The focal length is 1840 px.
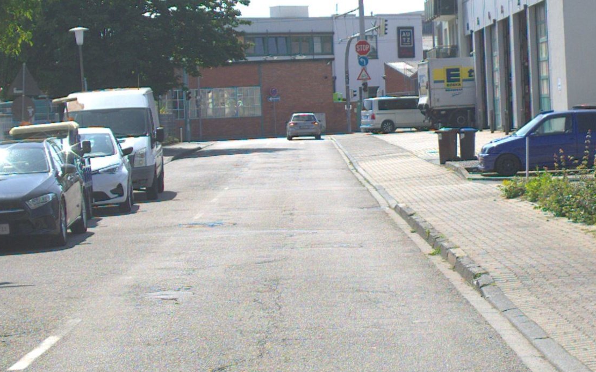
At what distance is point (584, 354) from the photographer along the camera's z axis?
11.7 m

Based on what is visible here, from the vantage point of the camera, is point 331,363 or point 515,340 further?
point 515,340

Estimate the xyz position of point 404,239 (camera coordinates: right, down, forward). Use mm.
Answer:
(1317, 657, 22652)

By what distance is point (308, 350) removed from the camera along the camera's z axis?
12190mm

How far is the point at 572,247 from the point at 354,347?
6832mm

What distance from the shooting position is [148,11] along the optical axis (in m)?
79.0

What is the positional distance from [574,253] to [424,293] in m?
2.57

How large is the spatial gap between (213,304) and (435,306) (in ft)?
5.99

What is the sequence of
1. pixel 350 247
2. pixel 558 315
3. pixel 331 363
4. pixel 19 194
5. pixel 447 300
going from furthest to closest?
pixel 19 194 → pixel 350 247 → pixel 447 300 → pixel 558 315 → pixel 331 363

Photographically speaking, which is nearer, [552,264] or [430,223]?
[552,264]

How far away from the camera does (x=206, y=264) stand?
62.7 ft

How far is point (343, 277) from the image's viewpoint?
57.3 feet

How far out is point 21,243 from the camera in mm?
24579

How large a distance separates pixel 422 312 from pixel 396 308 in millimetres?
398

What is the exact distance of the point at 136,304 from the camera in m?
15.4

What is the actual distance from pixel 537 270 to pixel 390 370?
556 cm

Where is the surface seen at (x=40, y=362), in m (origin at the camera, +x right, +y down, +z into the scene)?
(-1.64, 1.12, 11.83)

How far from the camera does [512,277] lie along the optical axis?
1625 cm

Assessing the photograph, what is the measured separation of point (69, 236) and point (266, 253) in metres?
4.67

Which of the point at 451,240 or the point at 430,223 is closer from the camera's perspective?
the point at 451,240

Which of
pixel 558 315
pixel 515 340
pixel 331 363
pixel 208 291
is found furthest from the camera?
pixel 208 291

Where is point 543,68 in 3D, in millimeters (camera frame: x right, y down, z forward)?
(9755, -4642, 73089)

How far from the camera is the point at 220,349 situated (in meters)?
12.2
